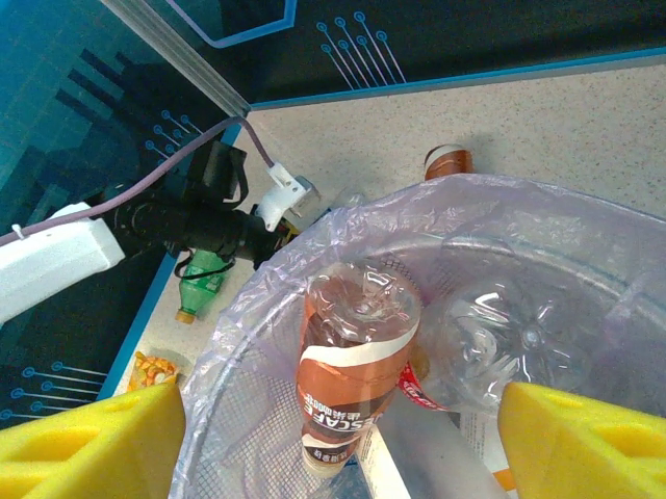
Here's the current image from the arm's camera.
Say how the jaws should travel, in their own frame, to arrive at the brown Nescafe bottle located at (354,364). 7 mm right, 54 mm down, 75 mm forward
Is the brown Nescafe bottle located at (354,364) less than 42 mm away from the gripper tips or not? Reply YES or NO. NO
